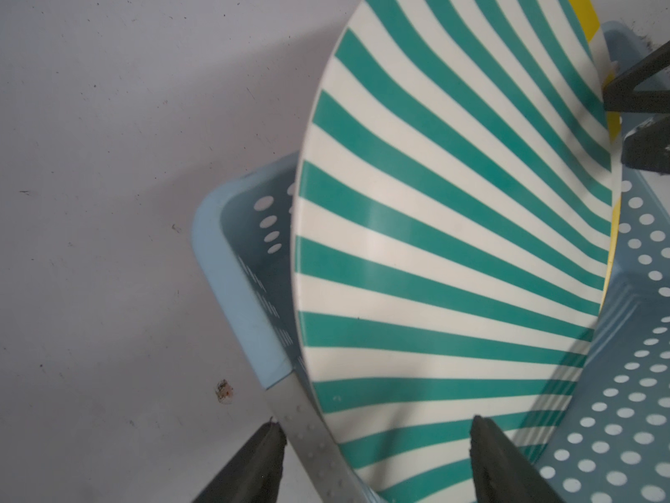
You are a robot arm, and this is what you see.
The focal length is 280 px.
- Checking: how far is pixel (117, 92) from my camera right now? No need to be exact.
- I'd say 19 centimetres.
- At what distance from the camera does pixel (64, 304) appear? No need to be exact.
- I'd say 16 centimetres.
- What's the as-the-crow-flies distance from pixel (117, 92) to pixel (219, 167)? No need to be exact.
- Straight line: 8 centimetres.
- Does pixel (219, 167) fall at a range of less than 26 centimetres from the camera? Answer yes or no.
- yes
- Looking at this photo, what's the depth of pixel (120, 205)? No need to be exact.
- Estimated at 18 centimetres.
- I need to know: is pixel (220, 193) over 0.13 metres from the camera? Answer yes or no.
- no
